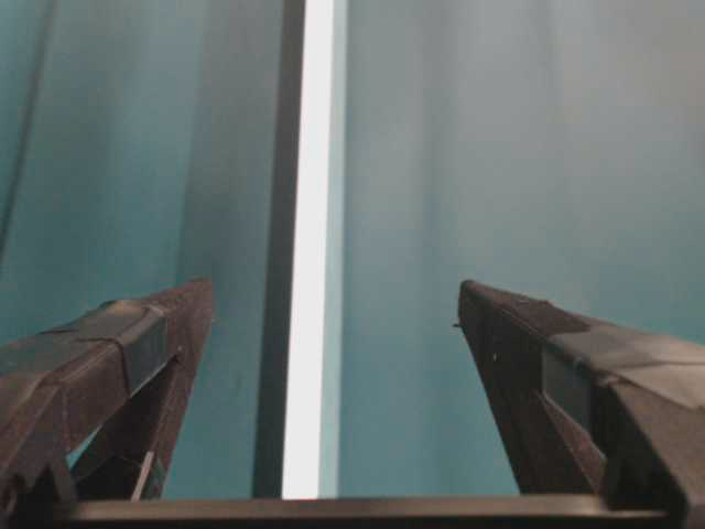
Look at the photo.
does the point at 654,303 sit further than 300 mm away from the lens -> yes
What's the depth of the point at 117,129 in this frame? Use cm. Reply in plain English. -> The distance between the lens and the point at 117,129 is 44.3 cm.
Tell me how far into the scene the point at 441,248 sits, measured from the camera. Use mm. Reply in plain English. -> From the lens, the point at 441,248 is about 414 mm away.
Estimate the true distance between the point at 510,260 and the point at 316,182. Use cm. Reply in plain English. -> Straight-line distance, the point at 510,260 to the point at 316,182: 12.6 cm.
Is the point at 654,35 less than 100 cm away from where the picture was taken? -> yes
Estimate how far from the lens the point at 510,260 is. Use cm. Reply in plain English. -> The point at 510,260 sits 41.1 cm from the camera.
